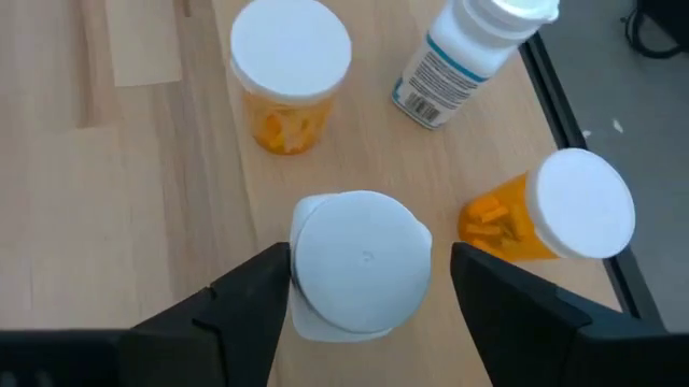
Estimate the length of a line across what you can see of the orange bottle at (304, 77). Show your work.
Actual size ≈ 3.8 cm
Endpoints: (238, 77), (342, 77)
Size in the image = 342 − 238 = 104 px
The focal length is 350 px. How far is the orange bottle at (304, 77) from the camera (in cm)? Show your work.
Distance = focal length × actual size ÷ size in the image = 350 × 3.8 ÷ 104 = 12.8 cm
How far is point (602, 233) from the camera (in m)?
0.13
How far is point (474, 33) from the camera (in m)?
0.15
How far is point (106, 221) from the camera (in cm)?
20.4
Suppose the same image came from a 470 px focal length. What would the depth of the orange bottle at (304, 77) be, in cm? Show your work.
Distance = focal length × actual size ÷ size in the image = 470 × 3.8 ÷ 104 = 17.2 cm
